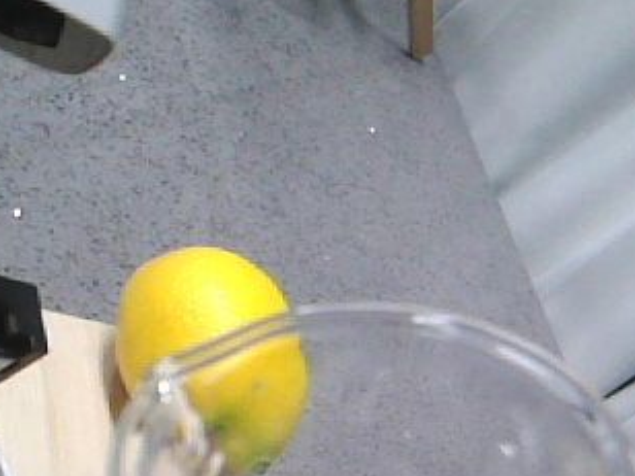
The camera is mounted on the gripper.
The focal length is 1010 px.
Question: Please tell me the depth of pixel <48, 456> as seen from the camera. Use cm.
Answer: around 34.3 cm

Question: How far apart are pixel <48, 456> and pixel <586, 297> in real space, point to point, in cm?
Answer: around 46.0 cm

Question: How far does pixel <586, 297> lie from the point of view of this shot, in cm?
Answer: around 70.5 cm

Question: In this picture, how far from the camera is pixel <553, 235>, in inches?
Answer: around 29.5 in

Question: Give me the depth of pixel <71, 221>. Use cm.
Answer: around 44.8 cm

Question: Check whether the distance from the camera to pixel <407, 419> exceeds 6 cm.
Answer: yes

